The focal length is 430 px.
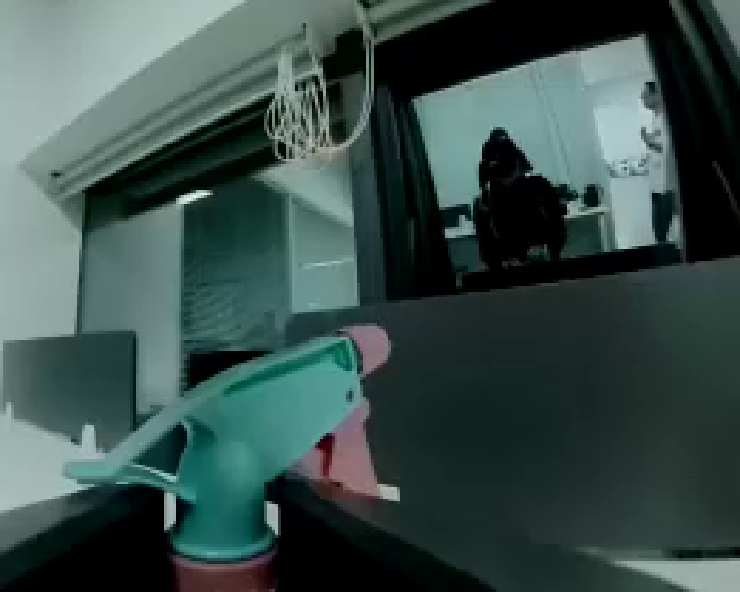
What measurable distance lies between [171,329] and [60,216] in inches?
28.36

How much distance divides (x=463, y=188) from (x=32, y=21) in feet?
6.453

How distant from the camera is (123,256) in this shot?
1608mm

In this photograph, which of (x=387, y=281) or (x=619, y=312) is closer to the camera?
(x=619, y=312)

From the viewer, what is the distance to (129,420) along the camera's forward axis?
66.8 cm

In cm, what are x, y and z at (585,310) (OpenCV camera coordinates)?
(19.2, 1.3, 39.0)

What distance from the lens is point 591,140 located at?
1034 millimetres

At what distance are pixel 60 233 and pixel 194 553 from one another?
6.139 feet

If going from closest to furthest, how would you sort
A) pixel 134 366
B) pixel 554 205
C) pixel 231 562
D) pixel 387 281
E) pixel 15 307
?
1. pixel 231 562
2. pixel 134 366
3. pixel 387 281
4. pixel 554 205
5. pixel 15 307

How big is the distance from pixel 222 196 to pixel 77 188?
606mm

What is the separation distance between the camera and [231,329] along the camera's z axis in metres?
1.378

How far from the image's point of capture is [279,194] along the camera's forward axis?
1351 mm

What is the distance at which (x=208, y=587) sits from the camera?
0.084m

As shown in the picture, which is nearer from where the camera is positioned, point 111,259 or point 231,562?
point 231,562

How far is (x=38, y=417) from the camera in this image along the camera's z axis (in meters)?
0.839

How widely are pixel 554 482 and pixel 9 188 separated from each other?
1877 mm

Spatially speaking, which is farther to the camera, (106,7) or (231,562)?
(106,7)

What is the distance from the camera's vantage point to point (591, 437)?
37.8 cm

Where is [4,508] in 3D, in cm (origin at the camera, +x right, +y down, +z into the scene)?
(-42.0, 27.6, 36.6)

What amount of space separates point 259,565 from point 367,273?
32.36 inches

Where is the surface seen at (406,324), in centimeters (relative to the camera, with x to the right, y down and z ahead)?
(3.8, 2.9, 46.0)

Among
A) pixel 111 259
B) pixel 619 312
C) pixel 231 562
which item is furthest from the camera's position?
pixel 111 259

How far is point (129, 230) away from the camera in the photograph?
5.392 ft
